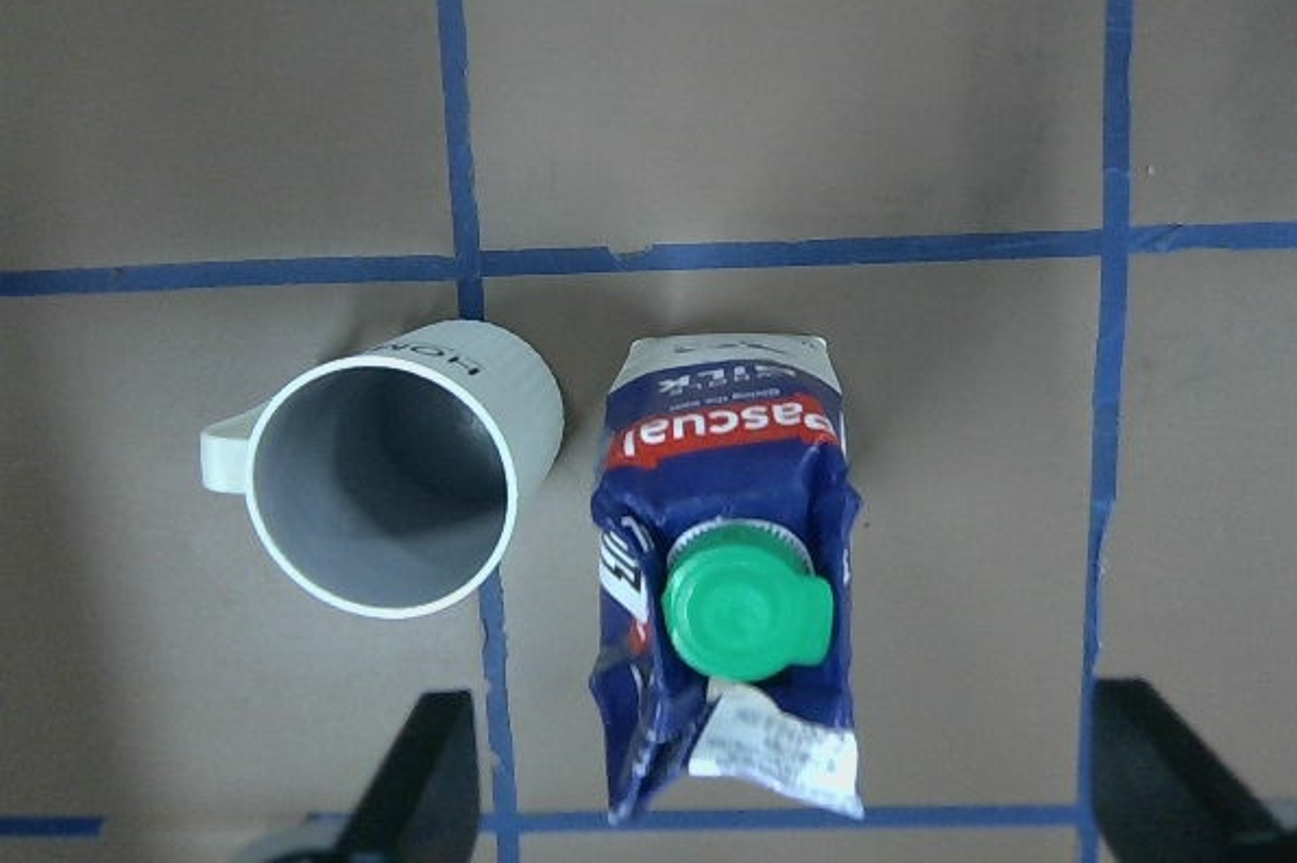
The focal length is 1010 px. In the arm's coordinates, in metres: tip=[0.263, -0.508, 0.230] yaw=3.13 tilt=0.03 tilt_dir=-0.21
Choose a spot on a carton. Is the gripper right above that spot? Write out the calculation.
Carton: at (726, 578)
Going straight down, the gripper lands at: (765, 556)
Error right in the picture ~ -0.009 m
Error up in the picture ~ -0.005 m
Picture right, in the arm's axes = (cos(yaw), sin(yaw)) = (cos(3.13), sin(3.13)) = (-1.000, 0.012)
Picture up, in the arm's axes = (-sin(yaw), cos(yaw)) = (-0.012, -1.000)
Move = error right * picture right + error up * picture up = -0.009 * (-1.000, 0.012) + (-0.005) * (-0.012, -1.000) = (0.009, 0.005) m
New position = tip + move = (0.263, -0.508) + (0.009, 0.005) = (0.272, -0.503) m
Distance to move = sqrt(0.009**2 + 0.005**2) = 0.010 m
Lined up (within 0.02 m)? 0.010 < 0.02, so yes
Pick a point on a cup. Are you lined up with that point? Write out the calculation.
Cup: at (382, 482)
Going straight down, the gripper lands at: (765, 556)
Error right in the picture ~ -0.143 m
Error up in the picture ~ -0.018 m (as if seen from straight overhead; perspective puts the point's pixel above the landing spot)
Picture right, in the arm's axes = (cos(yaw), sin(yaw)) = (cos(3.13), sin(3.13)) = (-1.000, 0.012)
Picture up, in the arm's axes = (-sin(yaw), cos(yaw)) = (-0.012, -1.000)
Move = error right * picture right + error up * picture up = -0.143 * (-1.000, 0.012) + (-0.018) * (-0.012, -1.000) = (0.143, 0.016) m
New position = tip + move = (0.263, -0.508) + (0.143, 0.016) = (0.406, -0.492) m
Distance to move = sqrt(0.143**2 + 0.016**2) = 0.144 m
Lined up (within 0.02 m)? 0.144 >= 0.02, so no
